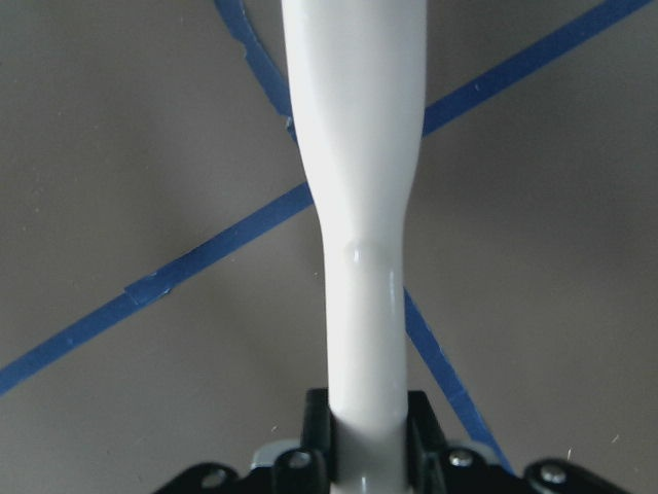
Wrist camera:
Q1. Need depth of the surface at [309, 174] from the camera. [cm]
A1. 13.4

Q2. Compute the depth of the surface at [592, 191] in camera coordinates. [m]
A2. 0.206

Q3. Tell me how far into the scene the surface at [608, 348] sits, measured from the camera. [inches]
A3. 8.8

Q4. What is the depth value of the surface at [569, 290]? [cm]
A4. 21.6

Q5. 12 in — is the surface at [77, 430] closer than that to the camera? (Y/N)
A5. Y

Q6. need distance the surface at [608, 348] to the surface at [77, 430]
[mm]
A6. 253

